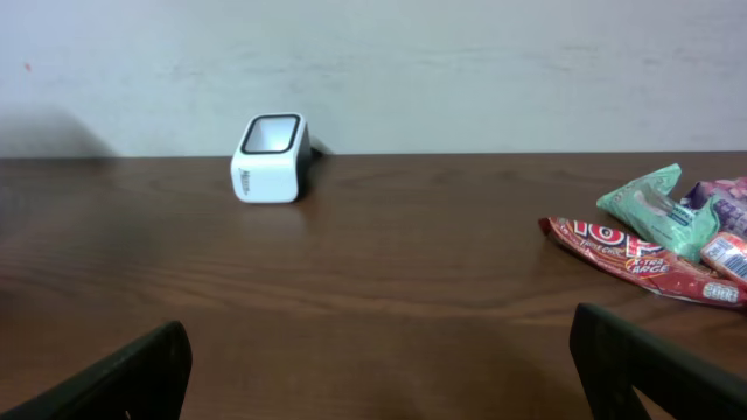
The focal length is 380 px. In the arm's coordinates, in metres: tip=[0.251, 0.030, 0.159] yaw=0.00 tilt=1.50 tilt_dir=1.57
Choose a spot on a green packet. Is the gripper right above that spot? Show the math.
Green packet: at (681, 228)
Spot straight below the gripper: below the picture
Gap right in the picture ≈ 0.278 m
Gap up in the picture ≈ 0.229 m
Picture right, in the arm's axes = (cos(yaw), sin(yaw)) = (cos(0.00), sin(0.00)) = (1.000, 0.000)
Picture up, in the arm's axes = (-sin(yaw), cos(yaw)) = (0.000, 1.000)
Move = gap right · picture right + gap up · picture up = 0.278 · (1.000, 0.000) + 0.229 · (0.000, 1.000) = (0.278, 0.229) m
Goal = tip + move = (0.251, 0.030) + (0.278, 0.229) = (0.529, 0.259) m
Distance to move = √(0.278² + 0.229²) = 0.360 m
Lined up (within 0.02 m)? 0.360 ≥ 0.02, so no
